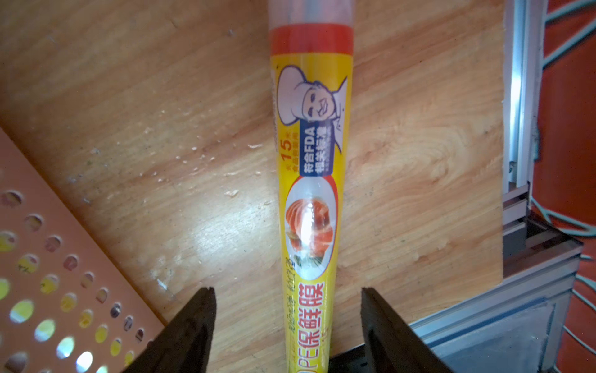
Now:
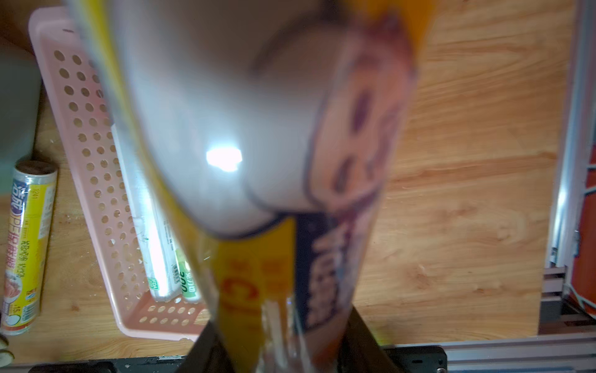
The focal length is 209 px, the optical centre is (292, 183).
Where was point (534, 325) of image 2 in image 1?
[498, 272]
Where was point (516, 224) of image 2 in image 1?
[455, 148]
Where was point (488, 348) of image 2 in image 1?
[448, 314]
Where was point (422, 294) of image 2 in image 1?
[346, 291]
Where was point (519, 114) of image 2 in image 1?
out of view
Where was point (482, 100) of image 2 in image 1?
out of view
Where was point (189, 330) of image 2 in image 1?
out of view
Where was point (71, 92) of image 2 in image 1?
out of view
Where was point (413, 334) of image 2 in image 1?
[352, 337]
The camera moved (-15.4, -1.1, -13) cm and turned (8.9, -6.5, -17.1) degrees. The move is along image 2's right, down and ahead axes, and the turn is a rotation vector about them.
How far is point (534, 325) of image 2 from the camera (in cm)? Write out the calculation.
In image 1: (498, 272)
Lens distortion: small, but non-square pixels can throw off triangulation
Depth by eye ≈ 30.7 cm
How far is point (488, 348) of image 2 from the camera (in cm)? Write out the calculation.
In image 1: (448, 314)
Lens distortion: small, but non-square pixels can throw off triangulation
Depth by eye ≈ 32.8 cm
